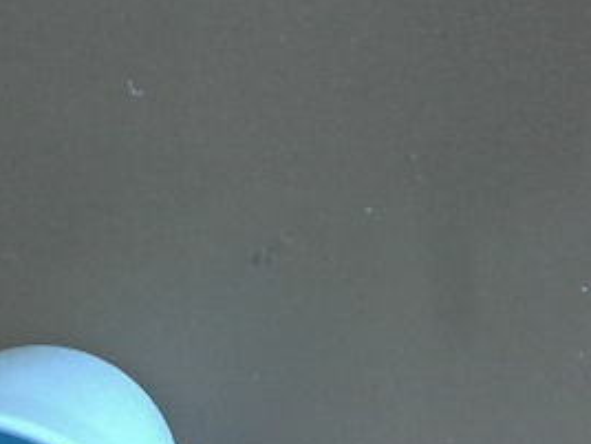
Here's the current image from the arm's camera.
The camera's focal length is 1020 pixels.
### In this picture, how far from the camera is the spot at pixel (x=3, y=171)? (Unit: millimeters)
212 millimeters

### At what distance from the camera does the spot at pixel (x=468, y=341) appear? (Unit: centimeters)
22.1 centimeters

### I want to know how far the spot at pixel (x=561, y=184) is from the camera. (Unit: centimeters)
21.9 centimeters

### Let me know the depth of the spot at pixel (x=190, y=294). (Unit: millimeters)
217 millimeters

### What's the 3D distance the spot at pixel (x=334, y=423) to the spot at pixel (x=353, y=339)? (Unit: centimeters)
1.8 centimeters

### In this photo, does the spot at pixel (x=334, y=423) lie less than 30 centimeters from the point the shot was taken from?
yes

